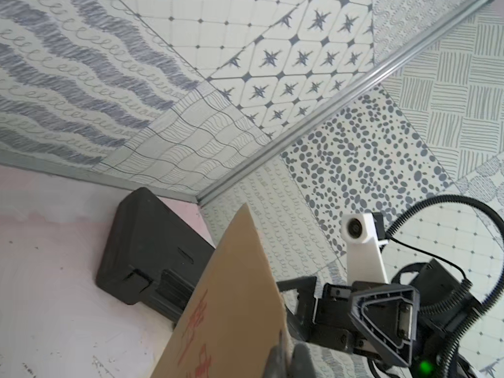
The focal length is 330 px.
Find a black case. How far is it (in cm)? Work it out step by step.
Location: (156, 254)
Edges: (128, 303), (173, 212)
Size in the image = sqrt((173 - 128)**2 + (303 - 212)**2) = 102 px
Real size ~ 17.6 cm
Depth = focal length * real size / size in the image = 330 * 17.6 / 102 = 56.9 cm
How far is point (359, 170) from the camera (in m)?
0.895
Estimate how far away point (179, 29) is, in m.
0.467
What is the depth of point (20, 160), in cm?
49.0
